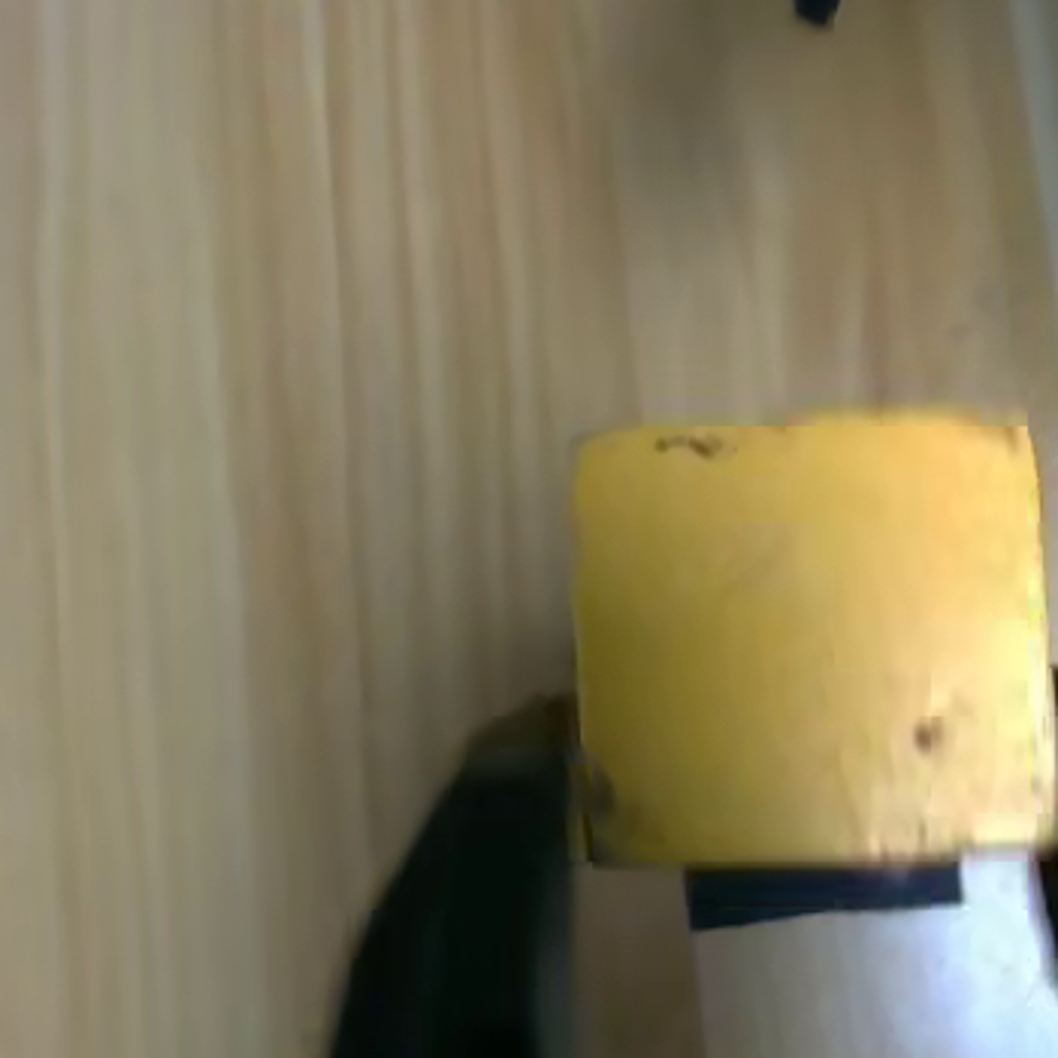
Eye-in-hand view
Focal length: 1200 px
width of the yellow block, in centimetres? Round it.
Around 4 cm.
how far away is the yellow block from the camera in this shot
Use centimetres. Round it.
Around 11 cm.
